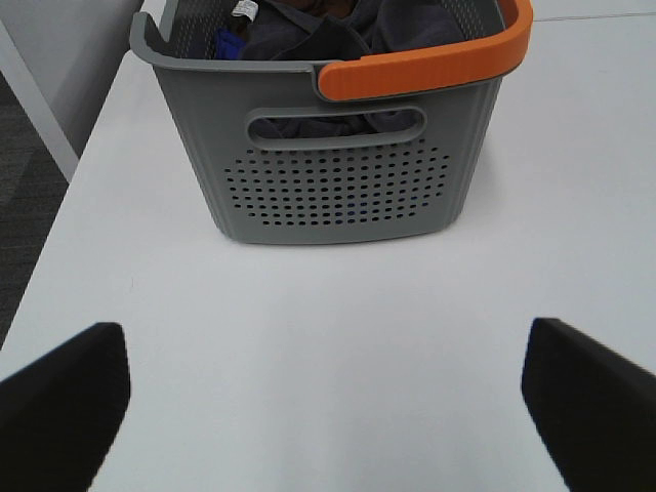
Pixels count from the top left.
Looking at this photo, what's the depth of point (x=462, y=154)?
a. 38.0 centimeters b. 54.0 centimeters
a
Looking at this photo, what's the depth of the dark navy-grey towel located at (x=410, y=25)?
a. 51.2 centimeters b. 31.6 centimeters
a
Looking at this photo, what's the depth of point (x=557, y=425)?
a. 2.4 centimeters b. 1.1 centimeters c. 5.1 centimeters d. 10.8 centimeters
d
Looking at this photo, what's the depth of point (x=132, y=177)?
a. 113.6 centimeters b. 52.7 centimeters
b
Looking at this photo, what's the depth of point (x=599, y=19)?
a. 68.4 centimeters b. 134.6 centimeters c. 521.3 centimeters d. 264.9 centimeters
a
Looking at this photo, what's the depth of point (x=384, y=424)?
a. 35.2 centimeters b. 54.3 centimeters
a
